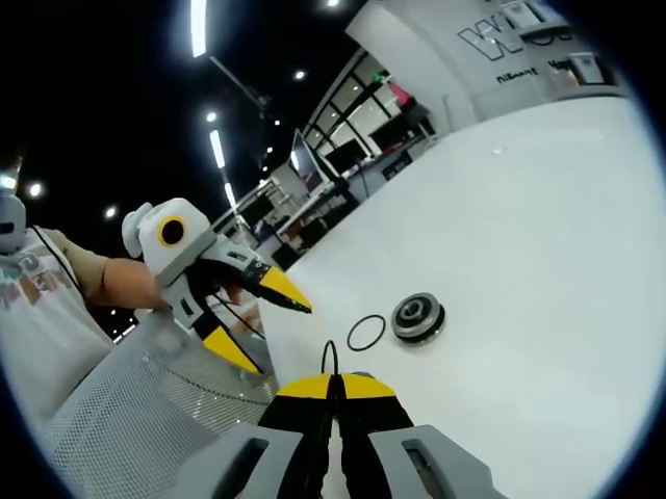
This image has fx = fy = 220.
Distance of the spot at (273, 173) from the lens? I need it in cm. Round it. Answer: 406 cm.
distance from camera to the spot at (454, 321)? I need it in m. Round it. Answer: 0.15 m.
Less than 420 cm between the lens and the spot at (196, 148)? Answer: Yes.
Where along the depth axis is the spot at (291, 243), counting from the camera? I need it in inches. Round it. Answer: 136 in.
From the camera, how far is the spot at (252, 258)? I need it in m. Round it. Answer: 0.18 m.
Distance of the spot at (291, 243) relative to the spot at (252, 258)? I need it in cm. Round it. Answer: 334 cm.
